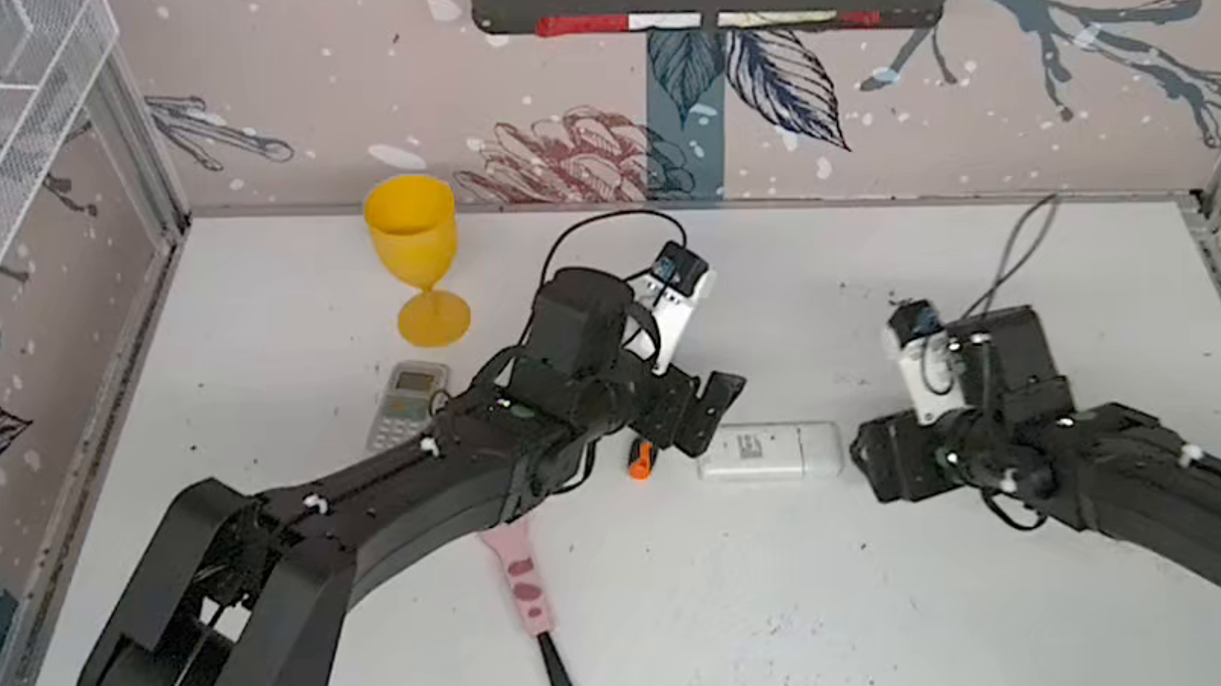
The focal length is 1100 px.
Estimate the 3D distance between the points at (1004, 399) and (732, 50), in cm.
54.5
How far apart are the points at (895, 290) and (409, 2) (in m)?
0.577
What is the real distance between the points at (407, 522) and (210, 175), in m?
0.813
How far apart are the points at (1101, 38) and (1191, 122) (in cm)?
16.3
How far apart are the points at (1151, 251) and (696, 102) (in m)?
0.522
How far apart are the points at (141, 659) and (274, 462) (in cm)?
54.6
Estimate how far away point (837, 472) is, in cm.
100.7
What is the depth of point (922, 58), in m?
1.144
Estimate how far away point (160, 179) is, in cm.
122.2
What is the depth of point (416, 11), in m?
1.089
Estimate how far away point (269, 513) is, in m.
0.519
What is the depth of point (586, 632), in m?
0.917
